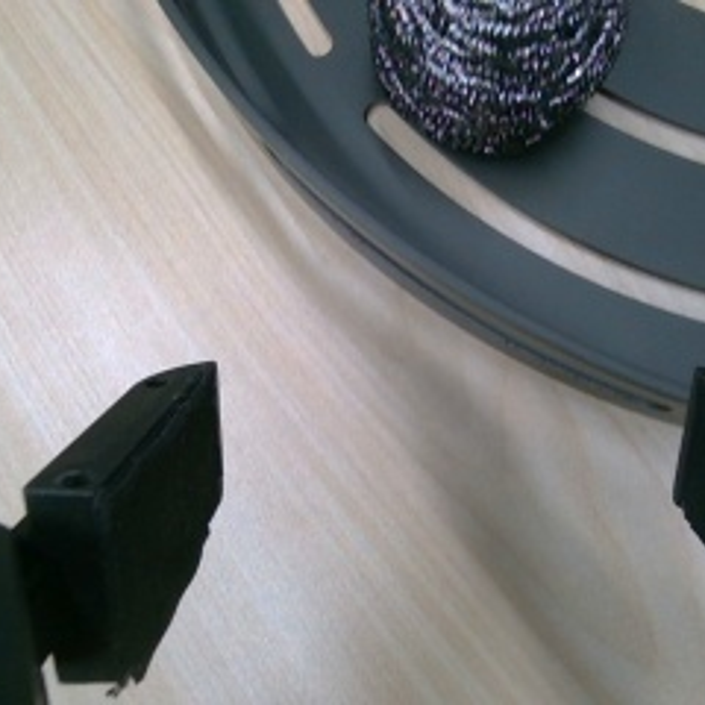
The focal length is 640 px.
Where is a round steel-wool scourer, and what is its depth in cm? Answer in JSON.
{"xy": [489, 66], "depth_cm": 13.8}
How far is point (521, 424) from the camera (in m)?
0.164
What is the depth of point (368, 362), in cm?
16.9
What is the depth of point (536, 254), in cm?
16.7
